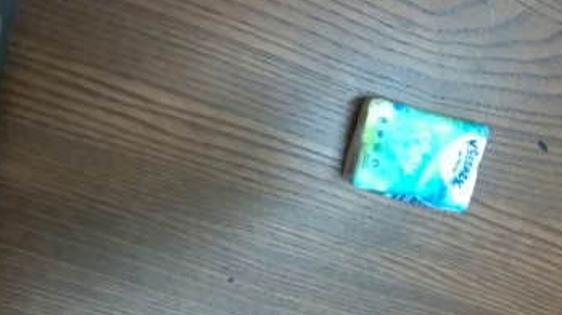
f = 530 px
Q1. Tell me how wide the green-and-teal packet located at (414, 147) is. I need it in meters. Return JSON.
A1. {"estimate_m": 0.051}

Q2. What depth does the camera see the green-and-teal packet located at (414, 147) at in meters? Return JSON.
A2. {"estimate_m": 0.298}

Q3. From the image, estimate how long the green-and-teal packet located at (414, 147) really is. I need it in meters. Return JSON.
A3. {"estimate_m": 0.075}

